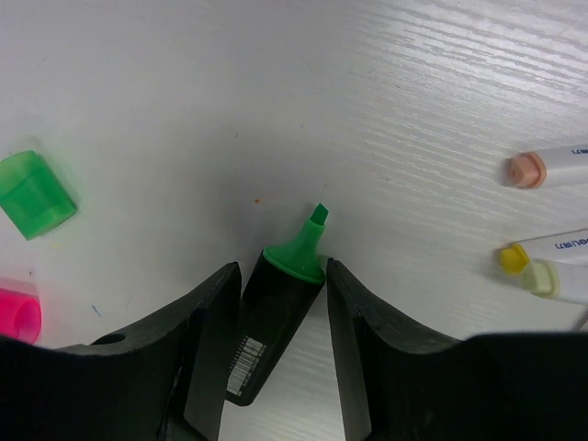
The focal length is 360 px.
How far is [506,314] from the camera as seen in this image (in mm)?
144

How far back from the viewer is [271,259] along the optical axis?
0.14m

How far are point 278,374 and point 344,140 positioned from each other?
109 millimetres

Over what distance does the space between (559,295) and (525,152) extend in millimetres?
50

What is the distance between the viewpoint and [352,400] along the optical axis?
7.6 centimetres

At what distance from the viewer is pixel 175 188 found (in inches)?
5.93

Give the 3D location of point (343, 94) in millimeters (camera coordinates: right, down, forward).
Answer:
(17, -47, 132)

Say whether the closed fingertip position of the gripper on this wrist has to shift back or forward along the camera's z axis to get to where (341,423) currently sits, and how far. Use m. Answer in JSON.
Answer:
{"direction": "back", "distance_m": 0.053}

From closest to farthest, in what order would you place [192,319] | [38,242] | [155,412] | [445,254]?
[155,412] → [192,319] → [445,254] → [38,242]

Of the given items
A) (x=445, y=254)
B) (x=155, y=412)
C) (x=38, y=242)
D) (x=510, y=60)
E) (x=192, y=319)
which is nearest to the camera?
(x=155, y=412)

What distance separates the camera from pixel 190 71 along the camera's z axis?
0.14 meters

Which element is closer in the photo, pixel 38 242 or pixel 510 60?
pixel 510 60

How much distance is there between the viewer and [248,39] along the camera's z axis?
132mm

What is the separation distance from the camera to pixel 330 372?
0.538 feet

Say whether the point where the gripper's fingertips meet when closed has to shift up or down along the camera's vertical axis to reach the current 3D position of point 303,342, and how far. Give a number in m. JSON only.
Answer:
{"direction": "down", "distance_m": 0.034}

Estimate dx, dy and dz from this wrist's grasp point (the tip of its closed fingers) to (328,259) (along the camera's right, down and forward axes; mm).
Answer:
(18, -5, -5)

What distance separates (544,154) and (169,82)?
0.451ft

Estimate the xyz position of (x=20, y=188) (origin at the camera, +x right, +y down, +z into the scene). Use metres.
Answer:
(-0.114, -0.014, 0.149)

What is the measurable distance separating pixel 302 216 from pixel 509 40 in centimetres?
9.4

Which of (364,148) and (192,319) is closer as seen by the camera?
(192,319)

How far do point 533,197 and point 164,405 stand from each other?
0.445 feet

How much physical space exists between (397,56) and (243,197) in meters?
0.08

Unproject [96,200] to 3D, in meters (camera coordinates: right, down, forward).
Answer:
(-0.087, -0.010, 0.158)

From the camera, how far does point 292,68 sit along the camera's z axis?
0.433 ft

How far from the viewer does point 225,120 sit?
0.460ft

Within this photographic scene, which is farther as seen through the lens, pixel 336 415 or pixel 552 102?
pixel 336 415

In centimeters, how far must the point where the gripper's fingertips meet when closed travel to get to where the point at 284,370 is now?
5.2
